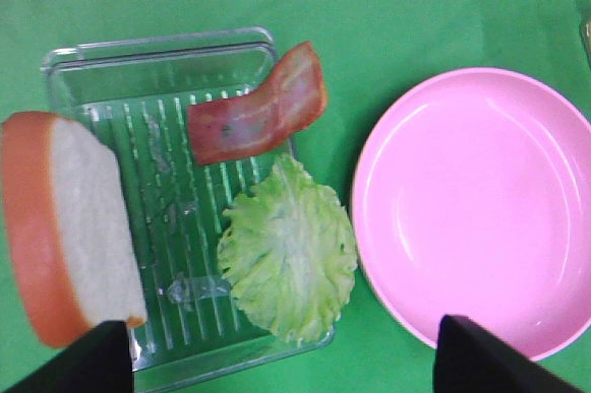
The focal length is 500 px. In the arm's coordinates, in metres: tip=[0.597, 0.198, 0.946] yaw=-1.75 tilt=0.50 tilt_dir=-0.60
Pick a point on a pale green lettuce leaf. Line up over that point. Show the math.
Pale green lettuce leaf: at (287, 248)
Spot straight below the gripper: (202, 298)
Gap right in the picture ~ 0.052 m
Gap up in the picture ~ 0.033 m
Picture right, in the arm's axes = (cos(yaw), sin(yaw)) = (cos(-1.75), sin(-1.75)) = (-0.178, -0.984)
Picture up, in the arm's axes = (-sin(yaw), cos(yaw)) = (0.984, -0.178)
Move = gap right * picture right + gap up * picture up = 0.052 * (-0.178, -0.984) + 0.033 * (0.984, -0.178) = (0.023, -0.057) m
Goal = tip + move = (0.597, 0.198) + (0.023, -0.057) = (0.620, 0.141) m
Distance to move = sqrt(0.023**2 + (-0.057)**2) = 0.061 m
Lined up to begin with (within 0.02 m)? 0.061 >= 0.02, so no
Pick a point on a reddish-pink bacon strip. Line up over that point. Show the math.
Reddish-pink bacon strip: at (235, 127)
Spot straight below the gripper: (202, 298)
Gap right in the picture ~ 0.020 m
Gap up in the picture ~ 0.116 m
Picture right, in the arm's axes = (cos(yaw), sin(yaw)) = (cos(-1.75), sin(-1.75)) = (-0.178, -0.984)
Picture up, in the arm's axes = (-sin(yaw), cos(yaw)) = (0.984, -0.178)
Move = gap right * picture right + gap up * picture up = 0.020 * (-0.178, -0.984) + 0.116 * (0.984, -0.178) = (0.111, -0.040) m
Goal = tip + move = (0.597, 0.198) + (0.111, -0.040) = (0.708, 0.158) m
Distance to move = sqrt(0.111**2 + (-0.040)**2) = 0.118 m
Lined up to begin with (within 0.02 m)? 0.118 >= 0.02, so no
